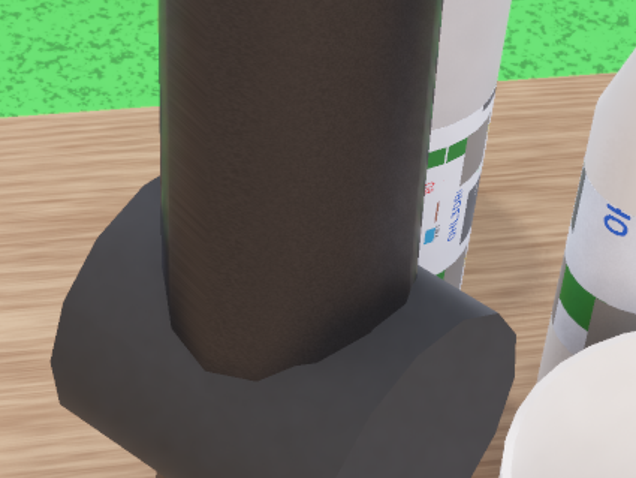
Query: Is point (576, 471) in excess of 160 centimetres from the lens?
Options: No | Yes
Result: No
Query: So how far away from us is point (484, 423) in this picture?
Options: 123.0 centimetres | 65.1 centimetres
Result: 65.1 centimetres
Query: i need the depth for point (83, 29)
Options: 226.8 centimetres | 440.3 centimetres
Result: 226.8 centimetres
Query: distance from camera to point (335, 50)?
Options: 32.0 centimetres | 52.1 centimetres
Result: 52.1 centimetres
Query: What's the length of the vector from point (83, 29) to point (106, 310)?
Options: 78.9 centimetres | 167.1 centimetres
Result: 167.1 centimetres
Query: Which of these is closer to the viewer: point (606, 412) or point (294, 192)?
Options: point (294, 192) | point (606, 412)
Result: point (294, 192)
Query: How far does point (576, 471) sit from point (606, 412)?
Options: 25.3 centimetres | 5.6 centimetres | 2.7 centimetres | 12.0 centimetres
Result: 2.7 centimetres
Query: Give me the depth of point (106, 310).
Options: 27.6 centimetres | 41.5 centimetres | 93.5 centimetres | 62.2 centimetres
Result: 62.2 centimetres
